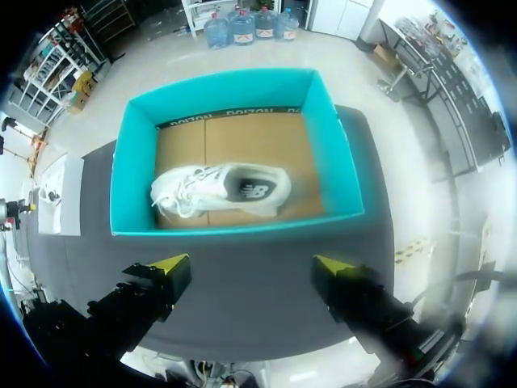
Teleop here, how wide is the shoe so I can set the jaws? Measure in cm.
Answer: about 7.1 cm
What depth would a depth sensor at the camera report for the shoe? Measure in cm.
Answer: about 27.9 cm
How far away does the teal shoebox sit from the point where this was shot? Measure in cm.
Answer: about 31.8 cm
